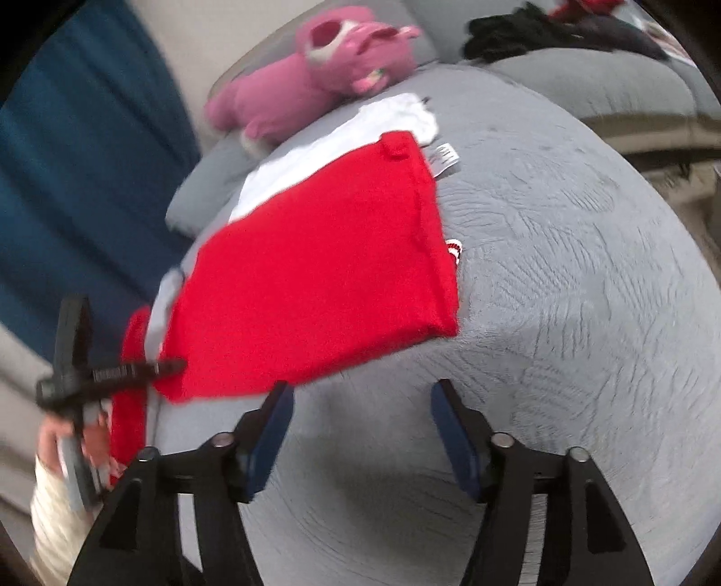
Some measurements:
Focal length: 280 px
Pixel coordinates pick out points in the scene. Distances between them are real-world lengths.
<question>Distance of the point at (347, 399) relative to the point at (550, 432)? Tell me briefly.</question>
<answer>Just about 10.0 cm.</answer>
<question>is the point at (530, 457) nearer to camera compared to the point at (280, 245)
Return a boolean.</question>
<answer>True</answer>
<question>How much extra distance from the camera does the point at (502, 282) have compared with the point at (550, 432)? Tell me briefly.</question>
<answer>4.6 cm more distance.</answer>
<question>Check whether the distance from the camera to the point at (318, 429) exceeds 6 cm. Return a boolean.</question>
<answer>True</answer>
<question>How far back from the lens is the point at (325, 500)? Tell me briefly.</question>
<answer>11.5 cm or so.</answer>
<question>What is the distance between the camera and the point at (347, 399)? Tell me briefly.</question>
<answer>Close to 14.1 cm.</answer>
<question>How long would a straight line from the point at (318, 429) to the point at (502, 282) be? Tell me briefly.</question>
<answer>The distance is about 12.4 cm.</answer>
